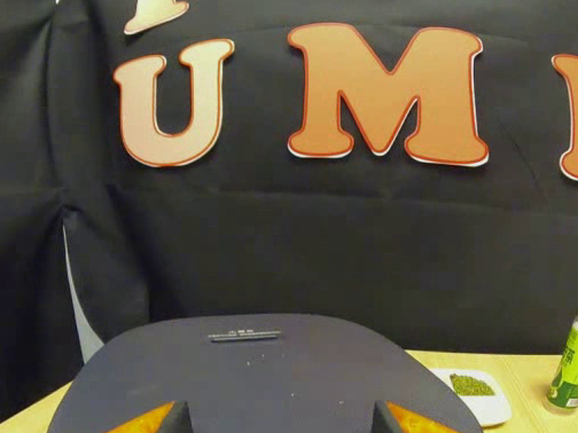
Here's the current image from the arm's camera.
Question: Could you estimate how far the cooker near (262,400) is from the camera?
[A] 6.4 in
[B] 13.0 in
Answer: A

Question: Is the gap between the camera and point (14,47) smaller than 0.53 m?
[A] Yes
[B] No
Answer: B

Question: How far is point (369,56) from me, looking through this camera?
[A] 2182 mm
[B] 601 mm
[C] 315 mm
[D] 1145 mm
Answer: B

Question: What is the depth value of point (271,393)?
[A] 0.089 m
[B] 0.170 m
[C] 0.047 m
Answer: B

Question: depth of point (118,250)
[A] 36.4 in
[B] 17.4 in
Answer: A

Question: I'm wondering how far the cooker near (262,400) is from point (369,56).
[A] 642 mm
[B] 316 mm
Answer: A

